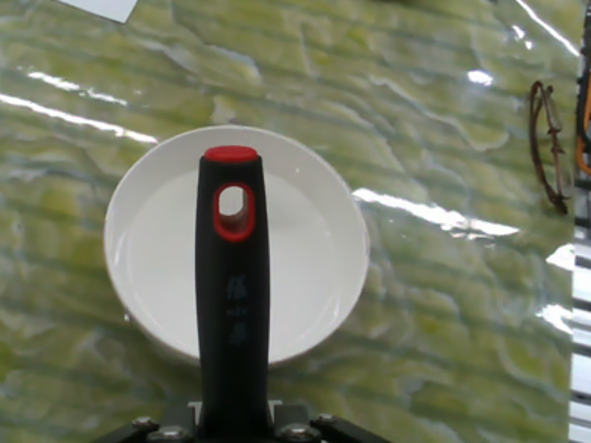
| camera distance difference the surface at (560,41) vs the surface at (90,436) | 24.1 cm |
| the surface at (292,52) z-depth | 63.8 cm |
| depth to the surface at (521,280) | 57.7 cm |
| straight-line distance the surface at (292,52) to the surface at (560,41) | 27.9 cm |
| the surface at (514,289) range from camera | 57.2 cm |
